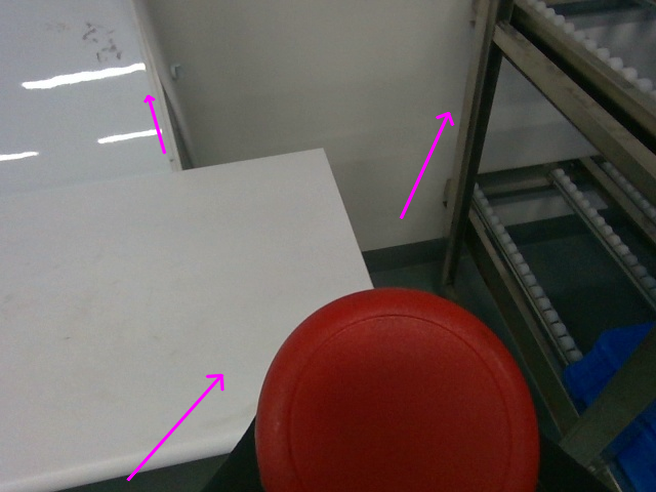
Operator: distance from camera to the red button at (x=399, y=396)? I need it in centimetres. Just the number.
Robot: 6.5
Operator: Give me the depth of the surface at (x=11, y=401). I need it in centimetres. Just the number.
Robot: 41.4
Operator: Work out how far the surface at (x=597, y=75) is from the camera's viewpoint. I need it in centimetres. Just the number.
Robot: 64.9
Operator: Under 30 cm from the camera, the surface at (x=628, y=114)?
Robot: No
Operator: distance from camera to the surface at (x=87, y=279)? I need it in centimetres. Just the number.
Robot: 53.4
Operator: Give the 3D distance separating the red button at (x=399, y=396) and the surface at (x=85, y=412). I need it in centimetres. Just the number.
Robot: 44.2
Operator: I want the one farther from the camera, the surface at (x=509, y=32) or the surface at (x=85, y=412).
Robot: surface at (x=509, y=32)
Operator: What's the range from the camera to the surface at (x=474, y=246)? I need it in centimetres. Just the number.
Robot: 118.2
